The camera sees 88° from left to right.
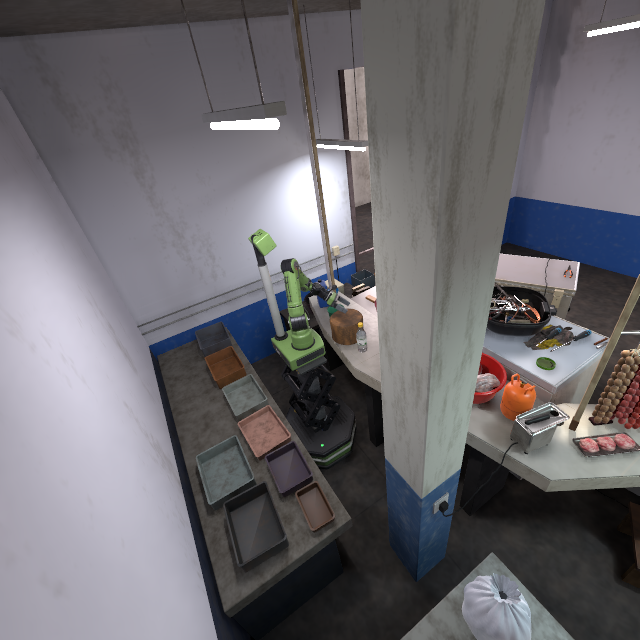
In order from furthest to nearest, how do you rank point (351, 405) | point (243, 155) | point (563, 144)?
point (563, 144), point (351, 405), point (243, 155)

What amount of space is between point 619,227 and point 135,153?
4823mm

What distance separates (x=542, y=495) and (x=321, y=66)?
339.4cm

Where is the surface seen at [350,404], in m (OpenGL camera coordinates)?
(0.264, -0.730, -2.835)

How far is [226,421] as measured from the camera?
7.080 feet

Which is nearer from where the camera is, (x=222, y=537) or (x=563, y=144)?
(x=222, y=537)

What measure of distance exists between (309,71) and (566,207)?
11.519ft

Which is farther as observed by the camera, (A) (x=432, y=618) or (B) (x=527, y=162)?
(B) (x=527, y=162)

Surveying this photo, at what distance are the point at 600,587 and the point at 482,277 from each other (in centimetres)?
196.6

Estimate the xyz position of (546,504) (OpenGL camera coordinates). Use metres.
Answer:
(1.377, -1.121, -1.994)

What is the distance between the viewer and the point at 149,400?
1.884m

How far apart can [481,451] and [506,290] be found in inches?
43.18

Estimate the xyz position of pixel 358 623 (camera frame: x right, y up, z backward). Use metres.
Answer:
(0.197, -1.551, -1.677)

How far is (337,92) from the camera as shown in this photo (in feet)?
8.856

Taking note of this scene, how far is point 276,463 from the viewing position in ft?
6.080

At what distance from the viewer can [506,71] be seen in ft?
1.863

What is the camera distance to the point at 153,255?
2529mm

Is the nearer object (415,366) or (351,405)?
(415,366)

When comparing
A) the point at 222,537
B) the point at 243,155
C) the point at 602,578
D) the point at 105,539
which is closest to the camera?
the point at 105,539

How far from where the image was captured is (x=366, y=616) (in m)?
1.694

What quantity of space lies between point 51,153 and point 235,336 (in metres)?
1.877

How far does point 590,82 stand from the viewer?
3402 millimetres

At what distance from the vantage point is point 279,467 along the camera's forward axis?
1.830 m
